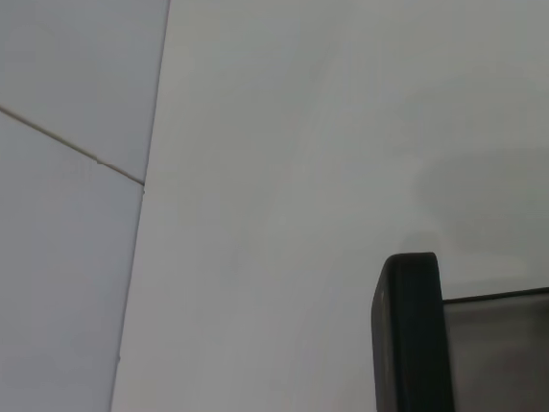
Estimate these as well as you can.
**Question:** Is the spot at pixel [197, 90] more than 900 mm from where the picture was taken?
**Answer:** No.

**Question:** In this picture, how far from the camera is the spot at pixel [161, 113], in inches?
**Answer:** 20 in.

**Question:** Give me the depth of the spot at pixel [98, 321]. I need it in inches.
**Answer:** 16 in.

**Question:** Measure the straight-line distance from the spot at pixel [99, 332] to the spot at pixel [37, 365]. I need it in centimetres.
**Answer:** 5 cm.

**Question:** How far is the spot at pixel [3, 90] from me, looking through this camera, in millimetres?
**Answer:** 381 mm.

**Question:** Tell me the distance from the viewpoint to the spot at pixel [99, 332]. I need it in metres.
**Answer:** 0.39 m.

